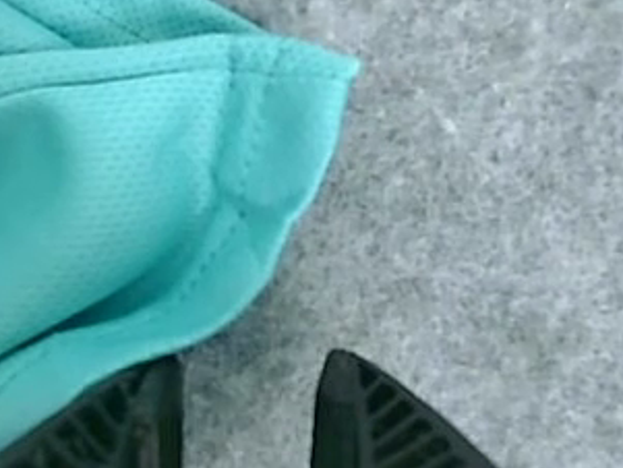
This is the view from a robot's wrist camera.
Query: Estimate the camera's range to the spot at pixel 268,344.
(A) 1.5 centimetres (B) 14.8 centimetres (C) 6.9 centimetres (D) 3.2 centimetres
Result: (B) 14.8 centimetres
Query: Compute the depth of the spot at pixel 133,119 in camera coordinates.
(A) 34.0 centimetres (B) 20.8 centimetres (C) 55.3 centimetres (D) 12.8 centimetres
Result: (D) 12.8 centimetres
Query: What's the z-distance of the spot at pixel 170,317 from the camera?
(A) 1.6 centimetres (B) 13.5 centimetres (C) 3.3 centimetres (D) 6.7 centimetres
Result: (B) 13.5 centimetres
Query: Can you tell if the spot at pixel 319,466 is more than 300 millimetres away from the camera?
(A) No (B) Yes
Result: (A) No
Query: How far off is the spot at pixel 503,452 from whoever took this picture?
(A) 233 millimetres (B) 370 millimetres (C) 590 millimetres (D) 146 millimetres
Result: (D) 146 millimetres
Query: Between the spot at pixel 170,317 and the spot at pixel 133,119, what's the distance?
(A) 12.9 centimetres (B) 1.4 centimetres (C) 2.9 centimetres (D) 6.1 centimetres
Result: (C) 2.9 centimetres
